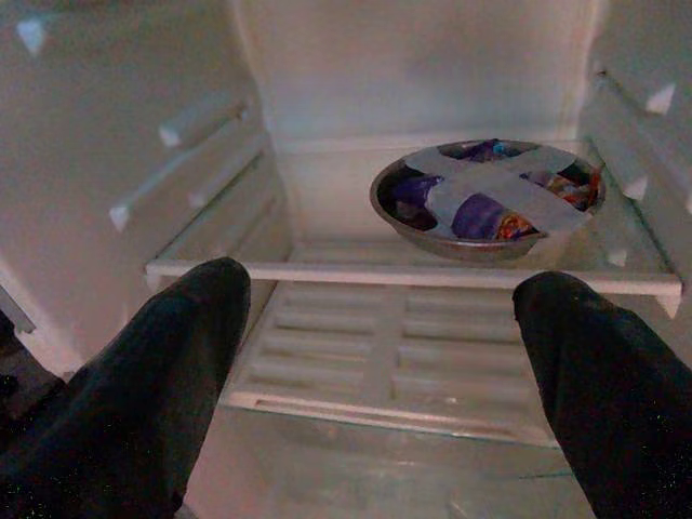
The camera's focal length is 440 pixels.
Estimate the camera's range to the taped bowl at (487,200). From where the picture was taken, the taped bowl at (487,200) is about 28.5 cm away.
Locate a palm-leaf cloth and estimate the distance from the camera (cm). I can't answer that: there isn't a palm-leaf cloth in the photo.
